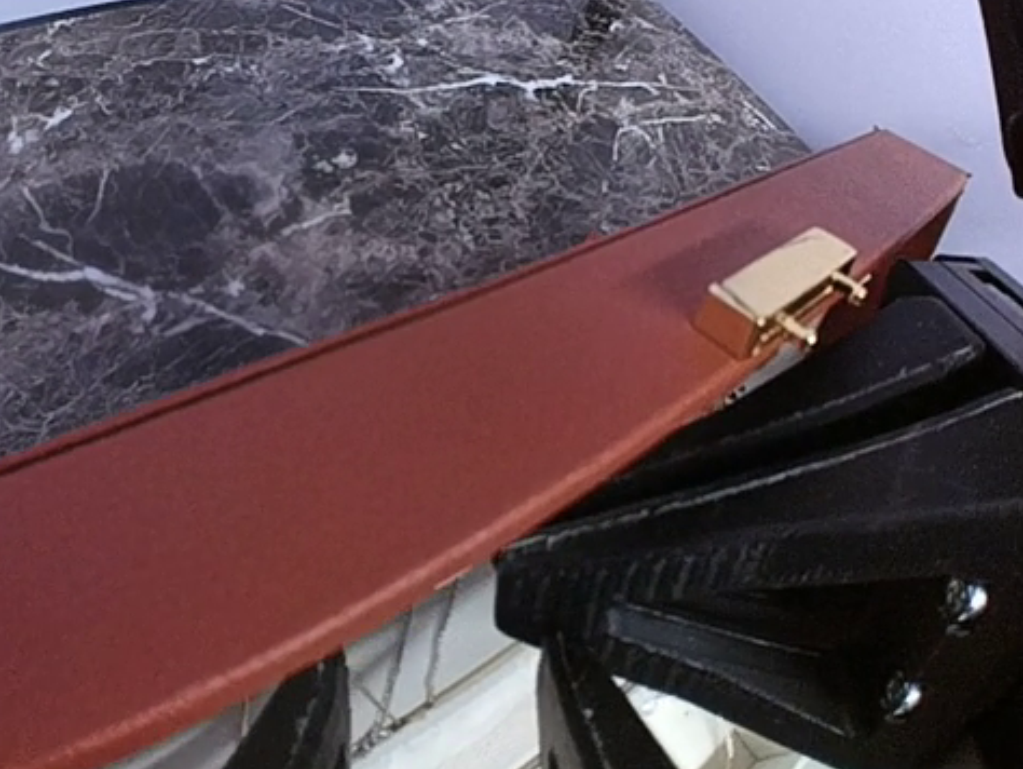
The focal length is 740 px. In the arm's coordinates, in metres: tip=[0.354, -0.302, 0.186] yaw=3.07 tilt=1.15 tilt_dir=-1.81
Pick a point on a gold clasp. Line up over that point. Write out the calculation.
Gold clasp: pixel (782, 286)
Going straight down, the gripper lands at: (274, 747)
Gap right in the picture ≈ 0.040 m
Gap up in the picture ≈ 0.048 m
Picture right, in the arm's axes = (cos(yaw), sin(yaw)) = (cos(3.07), sin(3.07)) = (-0.997, 0.072)
Picture up, in the arm's axes = (-sin(yaw), cos(yaw)) = (-0.072, -0.997)
Move = gap right × picture right + gap up × picture up = 0.040 × (-0.997, 0.072) + 0.048 × (-0.072, -0.997) = (-0.043, -0.045) m
Goal = tip + move = (0.354, -0.302) + (-0.043, -0.045) = (0.311, -0.347) m
Length of the move = √((-0.043)² + (-0.045)²) = 0.062 m
Lined up before the move (within 0.02 m)? 0.062 ≥ 0.02, so no
